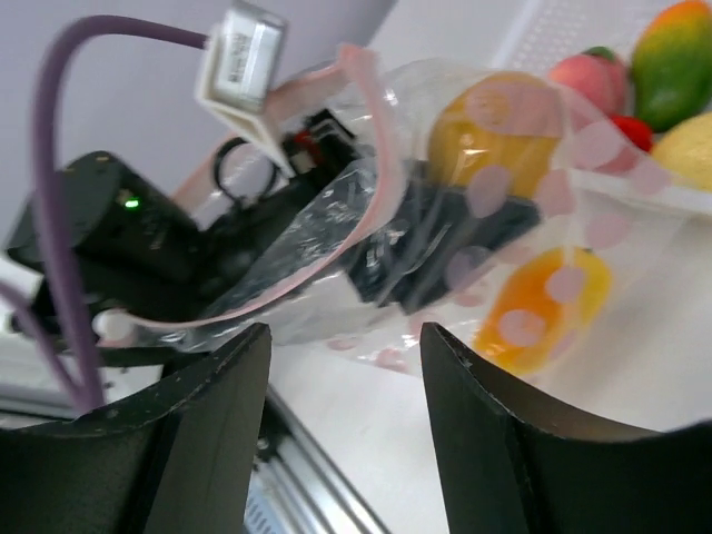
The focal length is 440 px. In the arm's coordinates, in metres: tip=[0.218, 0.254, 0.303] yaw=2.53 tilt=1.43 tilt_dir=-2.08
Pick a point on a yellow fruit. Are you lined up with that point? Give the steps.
Yellow fruit: pixel (490, 134)
Going straight down, the gripper lands at: (554, 441)
Error right in the picture ≈ 0.050 m (measured parallel to the ground, though from here the point appears left of the landing spot)
Error up in the picture ≈ 0.107 m
Picture right, in the arm's axes = (cos(yaw), sin(yaw)) = (cos(2.53), sin(2.53)) = (-0.819, 0.574)
Picture up, in the arm's axes = (-sin(yaw), cos(yaw)) = (-0.574, -0.819)
Move = error right × picture right + error up × picture up = 0.050 × (-0.819, 0.574) + 0.107 × (-0.574, -0.819) = (-0.102, -0.059) m
Goal = tip + move = (0.218, 0.254) + (-0.102, -0.059) = (0.116, 0.195) m
Length of the move = √((-0.102)² + (-0.059)²) = 0.118 m
Lined up (within 0.02 m)? 0.118 ≥ 0.02, so no
